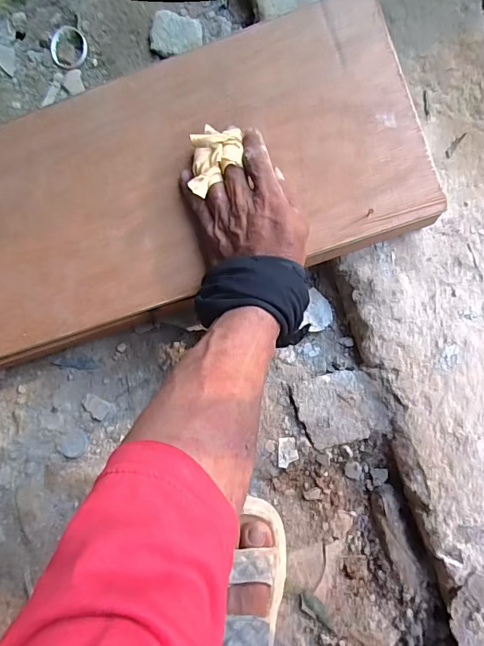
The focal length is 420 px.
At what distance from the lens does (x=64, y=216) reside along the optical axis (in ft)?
1.492

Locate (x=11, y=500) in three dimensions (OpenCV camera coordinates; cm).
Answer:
(-27.4, 21.1, 49.9)

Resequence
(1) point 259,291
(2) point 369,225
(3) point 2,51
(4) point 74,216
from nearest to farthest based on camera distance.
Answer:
(1) point 259,291 < (2) point 369,225 < (4) point 74,216 < (3) point 2,51

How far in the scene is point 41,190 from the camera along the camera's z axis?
1.504ft

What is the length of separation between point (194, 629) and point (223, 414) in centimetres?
10.9

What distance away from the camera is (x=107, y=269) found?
1.443 feet

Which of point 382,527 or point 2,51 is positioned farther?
point 2,51

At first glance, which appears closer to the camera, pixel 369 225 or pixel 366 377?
pixel 369 225

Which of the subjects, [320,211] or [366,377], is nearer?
[320,211]

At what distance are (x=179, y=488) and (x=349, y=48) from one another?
44.3 cm

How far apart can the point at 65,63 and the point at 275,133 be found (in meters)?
0.378

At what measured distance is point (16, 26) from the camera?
0.616m

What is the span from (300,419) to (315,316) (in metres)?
0.119

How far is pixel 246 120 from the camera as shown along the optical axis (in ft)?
1.408

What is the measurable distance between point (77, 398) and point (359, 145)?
16.82 inches

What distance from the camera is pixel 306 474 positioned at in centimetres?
47.7

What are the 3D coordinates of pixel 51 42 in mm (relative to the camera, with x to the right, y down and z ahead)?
(-273, -401, 601)

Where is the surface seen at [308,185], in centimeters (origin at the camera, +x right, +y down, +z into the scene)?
(6.7, -13.8, 42.1)

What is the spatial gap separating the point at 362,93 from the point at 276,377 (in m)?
0.314

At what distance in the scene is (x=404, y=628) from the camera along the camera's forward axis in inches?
17.74

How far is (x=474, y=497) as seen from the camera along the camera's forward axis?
0.428 metres

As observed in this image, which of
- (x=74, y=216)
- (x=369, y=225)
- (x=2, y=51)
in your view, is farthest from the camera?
(x=2, y=51)

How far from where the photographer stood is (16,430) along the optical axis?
0.513 m
